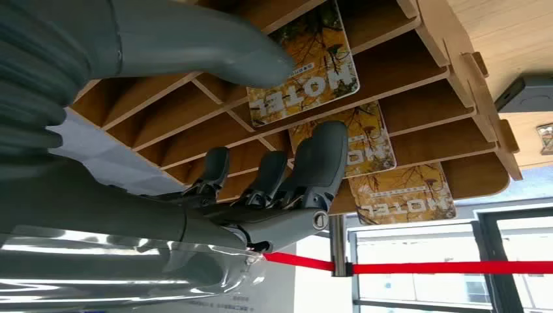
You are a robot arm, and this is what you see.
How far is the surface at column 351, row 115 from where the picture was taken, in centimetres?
16.5 centimetres

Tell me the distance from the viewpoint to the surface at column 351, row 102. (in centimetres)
15.3 centimetres

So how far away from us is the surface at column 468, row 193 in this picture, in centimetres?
18.0 centimetres

